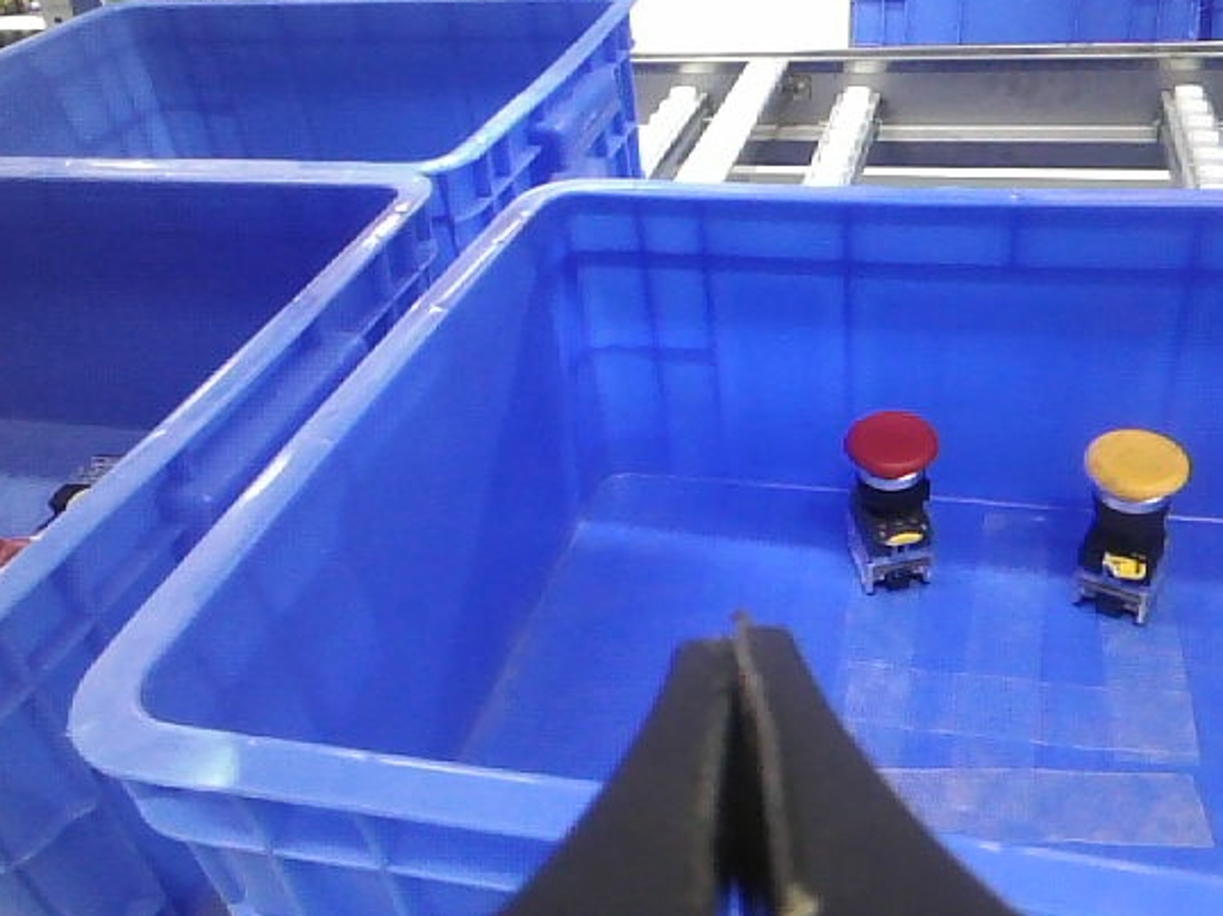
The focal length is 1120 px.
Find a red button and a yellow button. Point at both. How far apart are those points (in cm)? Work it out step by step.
Red button: pixel (889, 444), depth ≈ 46.2 cm
Yellow button: pixel (1133, 462), depth ≈ 43.9 cm
Offset in the image plane ≈ 9.1 cm
Depth offset = 46.2 - 43.9 = 2.3 cm
Total distance = √(offset in the image plane² + depth offset²) = √(9.1² + 2.3²) = 9.4 cm
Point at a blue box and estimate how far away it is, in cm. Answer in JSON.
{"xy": [182, 312], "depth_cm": 58.7}
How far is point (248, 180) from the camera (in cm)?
53.1
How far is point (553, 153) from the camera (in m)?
0.633
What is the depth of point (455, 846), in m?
0.247
